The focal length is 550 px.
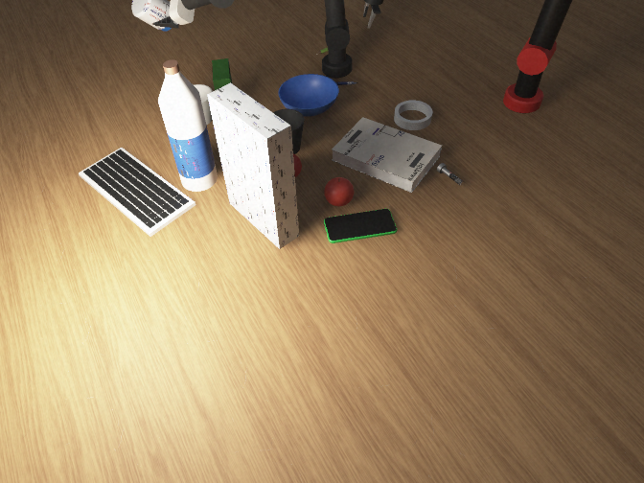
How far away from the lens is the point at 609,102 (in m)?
1.465

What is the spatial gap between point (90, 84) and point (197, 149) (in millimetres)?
628

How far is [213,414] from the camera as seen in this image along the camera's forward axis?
0.928 metres

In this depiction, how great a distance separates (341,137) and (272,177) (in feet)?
1.444

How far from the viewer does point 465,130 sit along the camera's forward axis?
1405 millimetres

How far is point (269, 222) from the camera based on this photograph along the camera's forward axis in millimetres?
1127

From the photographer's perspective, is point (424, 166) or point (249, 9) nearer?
point (424, 166)

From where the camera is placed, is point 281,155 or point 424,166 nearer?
point 281,155

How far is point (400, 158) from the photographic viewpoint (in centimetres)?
129.1

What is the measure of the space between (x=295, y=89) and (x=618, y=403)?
3.431 ft

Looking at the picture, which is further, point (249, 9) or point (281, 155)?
point (249, 9)

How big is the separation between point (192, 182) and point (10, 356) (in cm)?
52.7

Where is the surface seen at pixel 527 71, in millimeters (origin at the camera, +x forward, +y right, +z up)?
(1363, 493, 410)

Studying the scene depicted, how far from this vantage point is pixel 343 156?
1.314 metres

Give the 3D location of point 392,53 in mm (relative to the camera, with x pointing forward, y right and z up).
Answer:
(1648, 207, 559)

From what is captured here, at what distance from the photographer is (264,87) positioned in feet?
5.094

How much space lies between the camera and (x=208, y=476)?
86.1 centimetres

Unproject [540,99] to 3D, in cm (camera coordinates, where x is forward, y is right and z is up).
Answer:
(142.7, 54.9, 35.9)

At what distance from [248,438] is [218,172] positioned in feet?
2.185

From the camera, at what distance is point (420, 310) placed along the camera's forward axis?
3.480ft

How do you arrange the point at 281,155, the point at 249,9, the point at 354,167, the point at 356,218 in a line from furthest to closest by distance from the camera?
the point at 249,9
the point at 354,167
the point at 356,218
the point at 281,155

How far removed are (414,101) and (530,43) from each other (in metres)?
0.294

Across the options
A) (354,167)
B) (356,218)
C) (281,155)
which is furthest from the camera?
(354,167)
